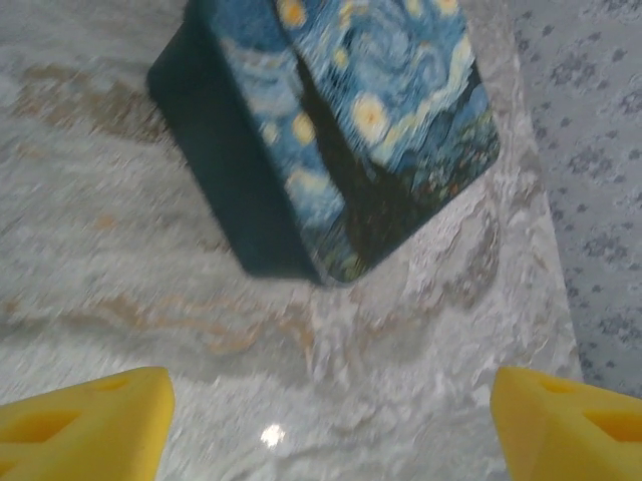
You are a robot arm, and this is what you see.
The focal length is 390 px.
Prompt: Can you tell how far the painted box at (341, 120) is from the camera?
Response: approximately 16.6 centimetres

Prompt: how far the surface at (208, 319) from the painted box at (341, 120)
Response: approximately 12.3 centimetres

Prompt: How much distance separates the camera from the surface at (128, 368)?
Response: approximately 18.3 centimetres

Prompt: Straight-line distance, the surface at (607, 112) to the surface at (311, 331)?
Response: approximately 42.7 centimetres

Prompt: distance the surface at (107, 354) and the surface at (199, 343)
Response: approximately 4.3 centimetres

